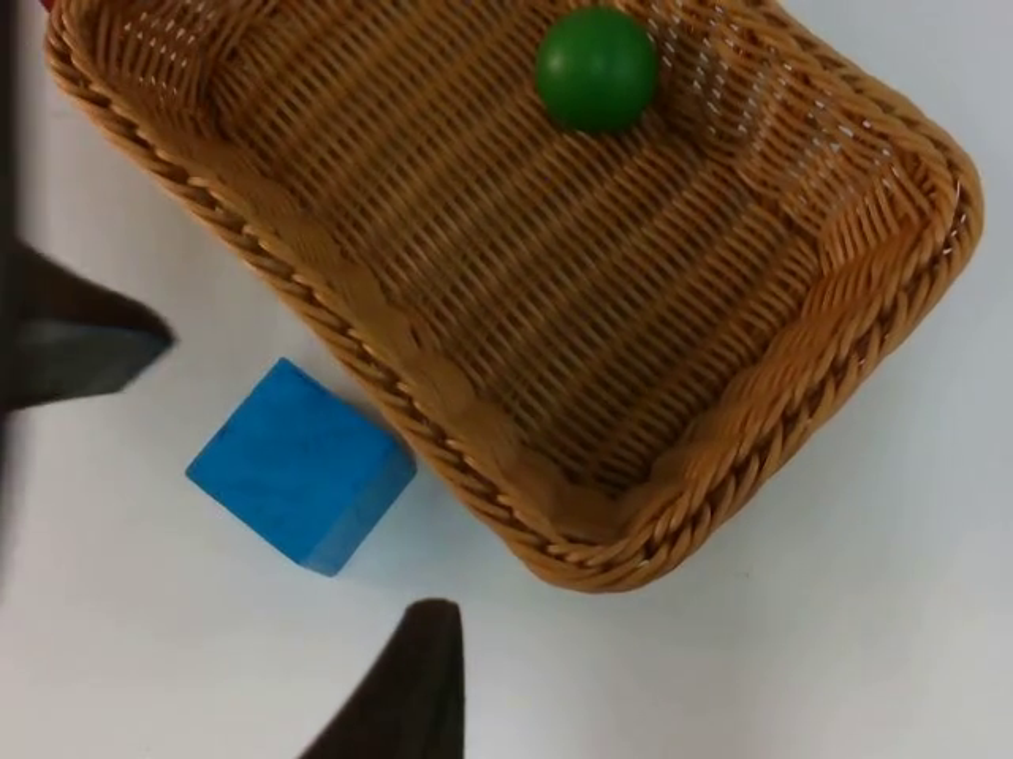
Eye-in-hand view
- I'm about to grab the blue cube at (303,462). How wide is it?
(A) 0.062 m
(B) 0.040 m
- A
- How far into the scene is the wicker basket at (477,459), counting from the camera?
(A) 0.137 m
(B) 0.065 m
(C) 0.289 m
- C
